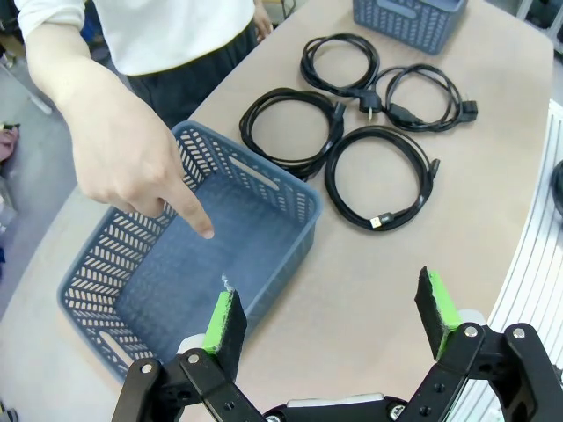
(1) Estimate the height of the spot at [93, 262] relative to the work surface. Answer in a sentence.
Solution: Its height is 9.7 centimeters.
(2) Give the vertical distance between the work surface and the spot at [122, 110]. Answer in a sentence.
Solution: It's 27.5 centimeters up.
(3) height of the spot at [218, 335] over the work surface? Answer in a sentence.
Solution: Its height is 32.5 centimeters.
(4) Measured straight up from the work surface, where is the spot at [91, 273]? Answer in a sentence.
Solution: Its height is 8.9 centimeters.
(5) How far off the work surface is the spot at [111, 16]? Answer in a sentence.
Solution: Its height is 19.8 centimeters.
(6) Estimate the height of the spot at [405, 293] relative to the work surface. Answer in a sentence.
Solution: It's 0.0 centimeters up.
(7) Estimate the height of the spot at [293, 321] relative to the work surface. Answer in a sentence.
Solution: Its height is 0.0 centimeters.
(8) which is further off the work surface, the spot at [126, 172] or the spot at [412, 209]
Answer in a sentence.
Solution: The spot at [126, 172] is higher.
